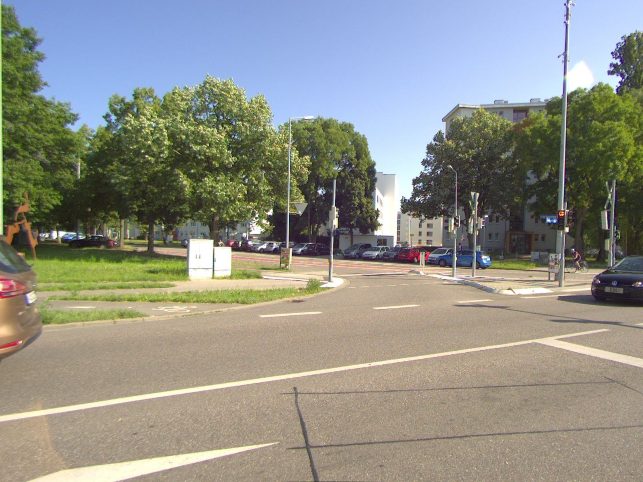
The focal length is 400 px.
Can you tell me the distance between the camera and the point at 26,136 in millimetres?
32618

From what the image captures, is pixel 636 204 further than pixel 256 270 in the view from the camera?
Yes

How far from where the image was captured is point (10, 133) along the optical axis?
32226mm

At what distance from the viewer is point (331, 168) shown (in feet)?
206

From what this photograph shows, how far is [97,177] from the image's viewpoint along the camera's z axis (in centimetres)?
3526

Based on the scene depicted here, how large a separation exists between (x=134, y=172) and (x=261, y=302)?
18100 mm

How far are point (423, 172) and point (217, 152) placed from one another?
3421cm

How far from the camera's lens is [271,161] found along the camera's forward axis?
27.3 m

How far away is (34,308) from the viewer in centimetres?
394

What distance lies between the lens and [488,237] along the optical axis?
2466 inches

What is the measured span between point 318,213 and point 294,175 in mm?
35948

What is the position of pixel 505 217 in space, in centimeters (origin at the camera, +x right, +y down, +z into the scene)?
(2932, -365, 6204)

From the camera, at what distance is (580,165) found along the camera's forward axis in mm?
33937

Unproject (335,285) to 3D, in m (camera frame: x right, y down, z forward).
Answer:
(0.53, 1.56, 14.37)

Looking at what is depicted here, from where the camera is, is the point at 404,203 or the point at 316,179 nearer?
the point at 404,203

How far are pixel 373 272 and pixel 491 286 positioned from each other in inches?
309

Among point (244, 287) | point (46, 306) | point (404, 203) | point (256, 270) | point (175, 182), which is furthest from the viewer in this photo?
point (404, 203)

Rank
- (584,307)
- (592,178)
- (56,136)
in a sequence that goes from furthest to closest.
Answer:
1. (592,178)
2. (56,136)
3. (584,307)

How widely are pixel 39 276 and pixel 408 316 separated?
635 cm

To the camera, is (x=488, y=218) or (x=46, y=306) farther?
(x=488, y=218)

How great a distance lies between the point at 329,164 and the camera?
61.6 meters

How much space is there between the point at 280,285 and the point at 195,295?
3490 mm

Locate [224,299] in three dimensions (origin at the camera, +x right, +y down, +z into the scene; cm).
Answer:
(-246, 142, 1016)
